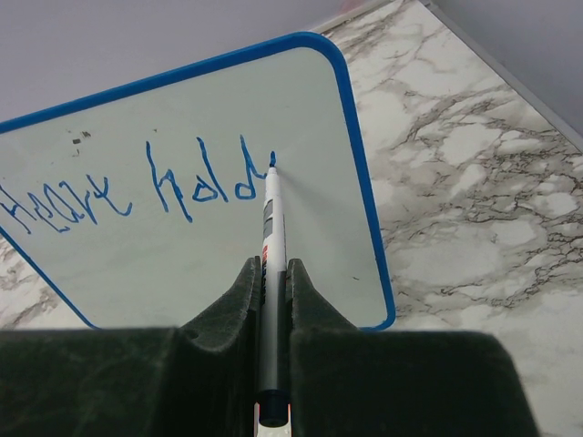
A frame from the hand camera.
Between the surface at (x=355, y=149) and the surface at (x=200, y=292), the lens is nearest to the surface at (x=355, y=149).
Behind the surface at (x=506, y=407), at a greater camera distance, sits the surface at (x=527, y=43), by thirteen inches.
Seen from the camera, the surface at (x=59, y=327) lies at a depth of sixteen inches.
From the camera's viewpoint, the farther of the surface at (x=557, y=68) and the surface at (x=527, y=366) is the surface at (x=557, y=68).
